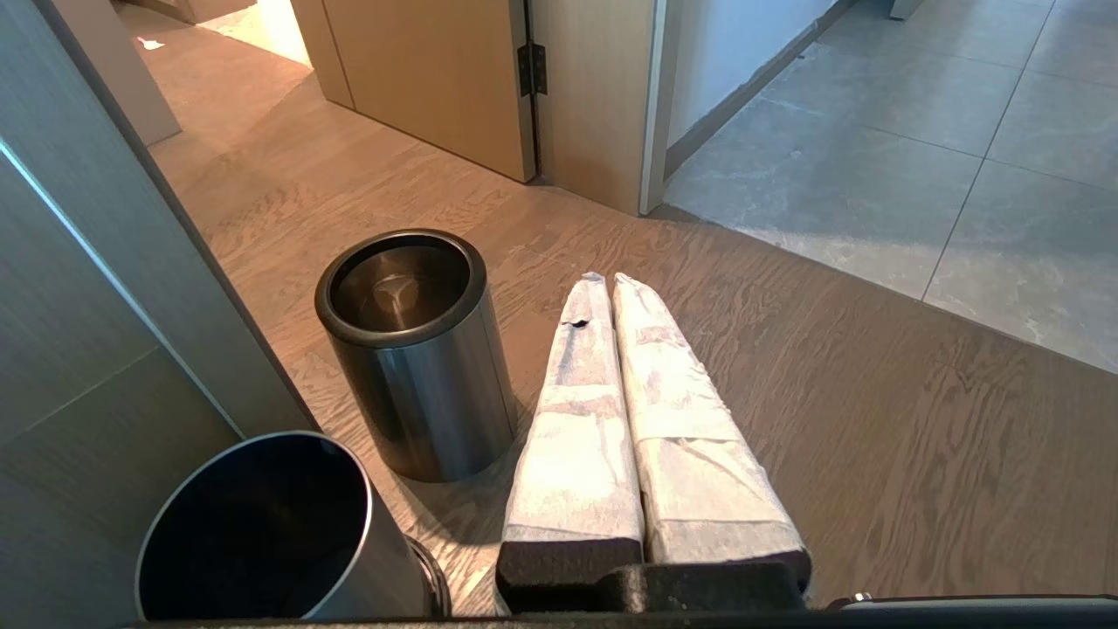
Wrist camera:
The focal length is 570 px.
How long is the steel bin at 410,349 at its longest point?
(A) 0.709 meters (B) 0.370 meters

B

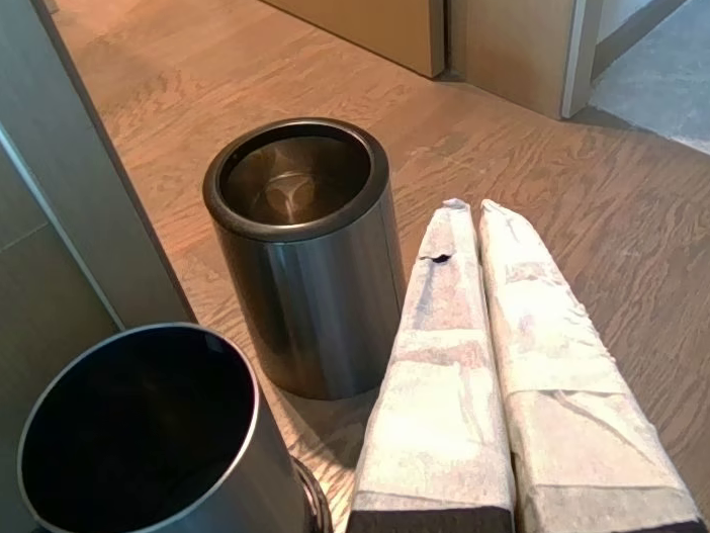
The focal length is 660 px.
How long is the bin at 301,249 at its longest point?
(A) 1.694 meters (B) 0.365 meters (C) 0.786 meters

B

